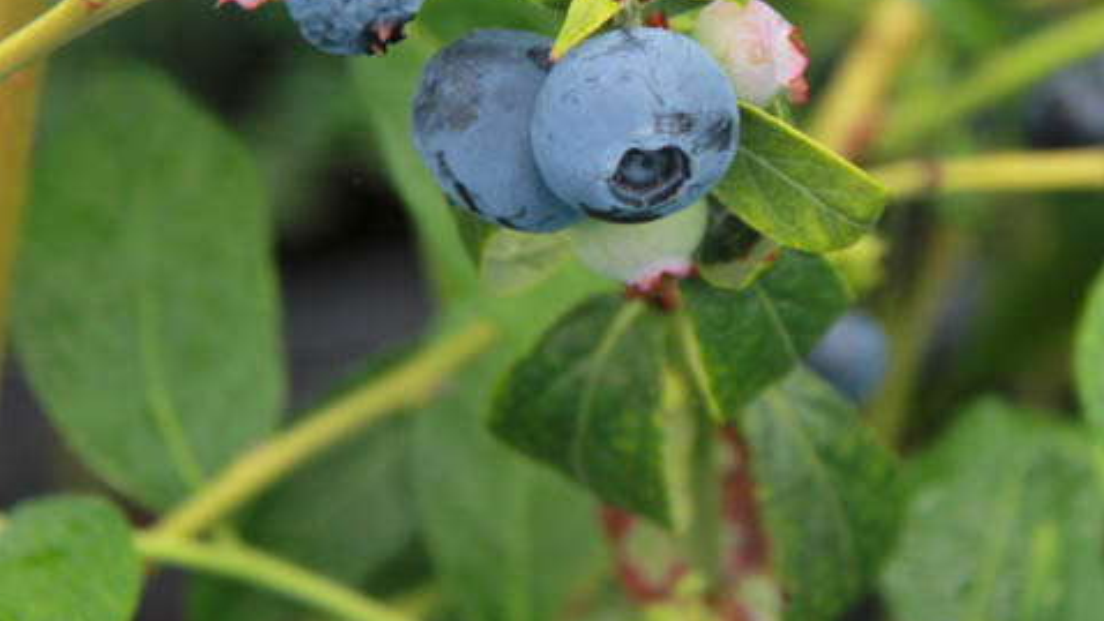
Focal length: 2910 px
**In terms of depth, which comes first from the camera: the green leaf seen at (x=146, y=289) or the ripe blue blueberry seen at (x=636, y=125)?**
the ripe blue blueberry

**In terms of depth, which comes first from the camera: the spot at (x=573, y=545) or the spot at (x=597, y=181)?**
the spot at (x=597, y=181)

**how far away is the spot at (x=63, y=548) from the camera in this shot**
about 25.1 cm

**What depth does the camera see the spot at (x=518, y=599) at?**
about 28.7 cm

**Quick check: how far is the green leaf seen at (x=146, y=289) from the ripe blue blueberry seen at (x=636, y=125)?**
about 10.0 cm

